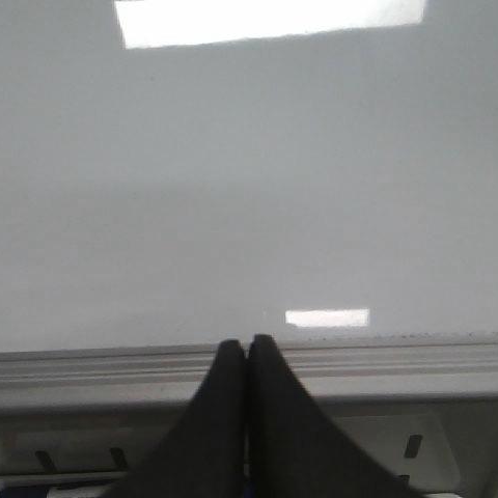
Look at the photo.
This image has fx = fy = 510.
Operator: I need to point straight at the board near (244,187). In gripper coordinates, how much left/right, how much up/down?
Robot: Left: 0.1 cm / up: 2.3 cm.
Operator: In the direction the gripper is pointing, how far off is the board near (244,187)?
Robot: 8.3 cm.
